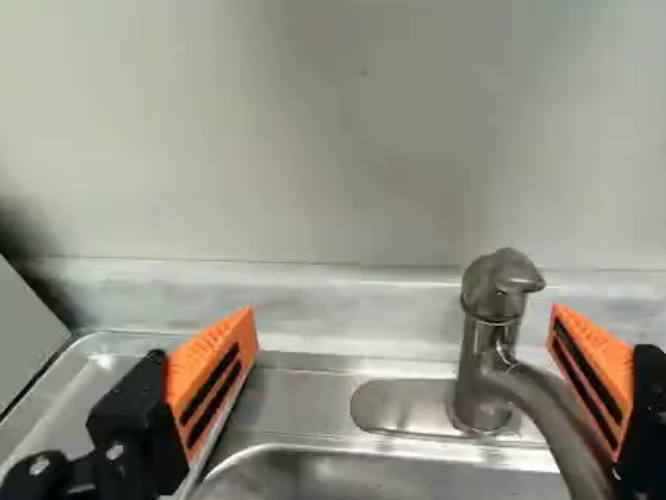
Q: Which of point x=44, y=399 and point x=271, y=81 is at the front, depth-wise?
A: Measured from the camera, the closer of point x=44, y=399 and point x=271, y=81 is point x=271, y=81.
Q: Which of point x=224, y=158 and point x=137, y=419 is at the front, depth-wise?
A: Measured from the camera, the closer of point x=224, y=158 and point x=137, y=419 is point x=137, y=419.
Q: Using depth, how far is point x=383, y=242 from point x=231, y=446 in m?
A: The real-world distance between point x=383, y=242 and point x=231, y=446 is approximately 0.238 m.
